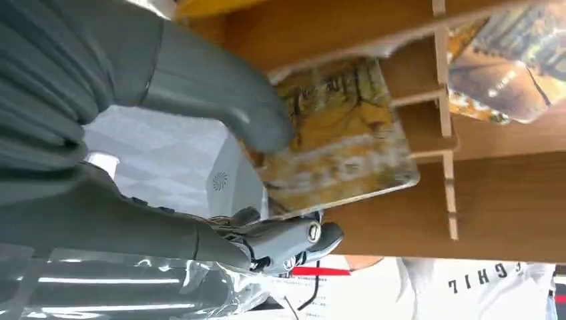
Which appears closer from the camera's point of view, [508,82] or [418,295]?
[508,82]

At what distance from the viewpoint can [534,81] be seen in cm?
13.8

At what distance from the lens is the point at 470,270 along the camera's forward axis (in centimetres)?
68.6

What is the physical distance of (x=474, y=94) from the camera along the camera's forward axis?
0.146 meters

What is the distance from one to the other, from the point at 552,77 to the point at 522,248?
0.090m

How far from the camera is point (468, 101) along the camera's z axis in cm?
14.8

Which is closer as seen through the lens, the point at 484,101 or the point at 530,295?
the point at 484,101

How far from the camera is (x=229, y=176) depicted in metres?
1.314

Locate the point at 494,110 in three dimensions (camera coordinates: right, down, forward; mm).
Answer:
(110, -27, 149)

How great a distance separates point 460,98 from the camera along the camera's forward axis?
148mm

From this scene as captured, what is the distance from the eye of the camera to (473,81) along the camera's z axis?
142mm

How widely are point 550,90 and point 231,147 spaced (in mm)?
1301

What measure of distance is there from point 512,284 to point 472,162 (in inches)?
28.37

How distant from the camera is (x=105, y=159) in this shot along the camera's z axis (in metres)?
2.254

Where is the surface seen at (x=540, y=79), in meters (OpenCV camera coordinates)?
(0.123, -0.040, 0.137)

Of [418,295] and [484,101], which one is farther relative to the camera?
[418,295]
